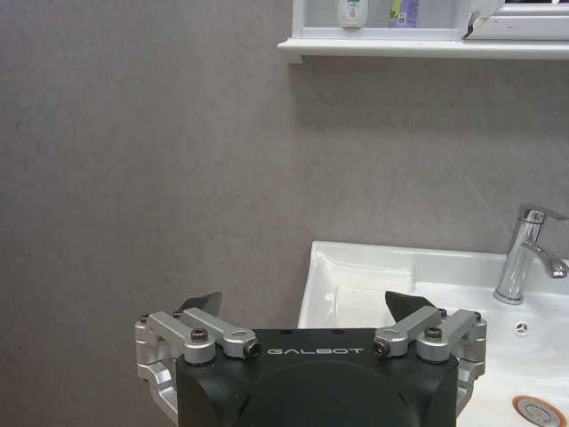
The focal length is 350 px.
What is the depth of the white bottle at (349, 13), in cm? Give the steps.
True size ≈ 4.8 cm
Opposite edges: (338, 13), (367, 13)
Size in pixels = 367 − 338 = 29 px
Depth = focal length × true size / size in pixels = 350 × 4.8 / 29 = 57.9 cm
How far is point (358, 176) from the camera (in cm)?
72.2
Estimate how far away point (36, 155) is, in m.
0.785
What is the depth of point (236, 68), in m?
0.692
